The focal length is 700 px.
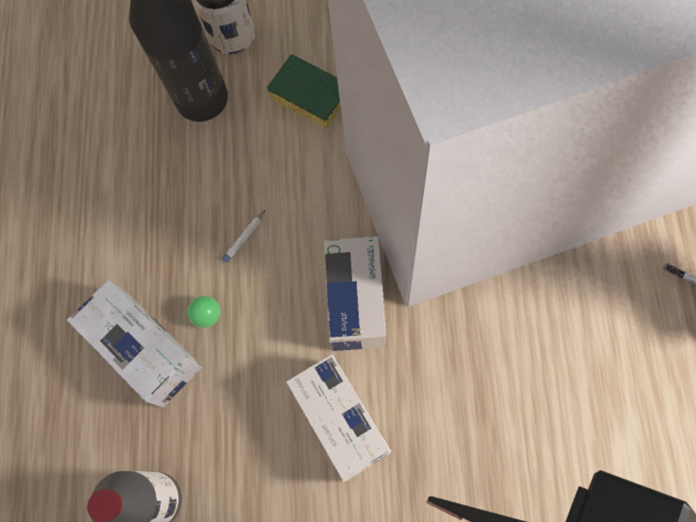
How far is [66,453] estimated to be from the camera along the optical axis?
84.6 cm

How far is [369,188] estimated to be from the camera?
0.82 meters

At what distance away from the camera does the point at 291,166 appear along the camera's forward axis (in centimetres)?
94.5

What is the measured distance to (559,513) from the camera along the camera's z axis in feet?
2.62

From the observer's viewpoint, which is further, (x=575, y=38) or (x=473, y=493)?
(x=473, y=493)

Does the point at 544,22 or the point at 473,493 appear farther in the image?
the point at 473,493

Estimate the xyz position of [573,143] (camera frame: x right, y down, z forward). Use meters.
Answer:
(0.174, -0.091, 0.540)

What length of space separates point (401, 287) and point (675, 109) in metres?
0.39

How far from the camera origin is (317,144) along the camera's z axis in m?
0.95

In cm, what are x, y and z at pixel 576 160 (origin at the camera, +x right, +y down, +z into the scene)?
(19.0, -8.3, 58.2)

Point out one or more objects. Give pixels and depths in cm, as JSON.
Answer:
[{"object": "pencil", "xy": [243, 237], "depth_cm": 90.9}, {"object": "bottle", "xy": [134, 502], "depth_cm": 70.0}, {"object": "bolt", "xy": [686, 277], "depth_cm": 86.1}, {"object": "box", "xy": [338, 418], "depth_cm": 76.9}]

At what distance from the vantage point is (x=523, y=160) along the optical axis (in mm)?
539

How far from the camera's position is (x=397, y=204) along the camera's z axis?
660 mm

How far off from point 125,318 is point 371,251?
0.989ft

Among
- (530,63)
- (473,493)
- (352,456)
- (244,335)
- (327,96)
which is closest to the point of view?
(530,63)

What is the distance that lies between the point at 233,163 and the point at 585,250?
47.8cm

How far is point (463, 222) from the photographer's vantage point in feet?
2.07

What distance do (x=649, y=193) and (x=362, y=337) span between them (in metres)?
0.35
